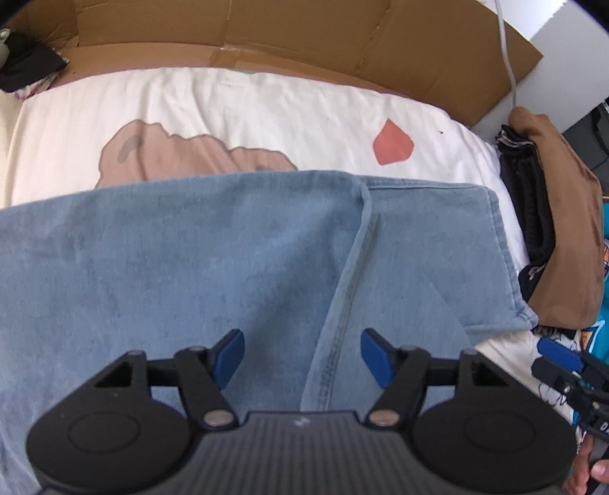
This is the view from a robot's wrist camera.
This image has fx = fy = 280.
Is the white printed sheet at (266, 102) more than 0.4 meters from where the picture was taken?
no
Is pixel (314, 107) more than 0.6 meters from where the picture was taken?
no
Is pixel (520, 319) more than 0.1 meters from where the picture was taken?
yes
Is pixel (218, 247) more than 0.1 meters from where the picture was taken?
yes
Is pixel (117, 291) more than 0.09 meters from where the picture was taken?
yes
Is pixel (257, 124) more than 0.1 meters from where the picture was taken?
yes
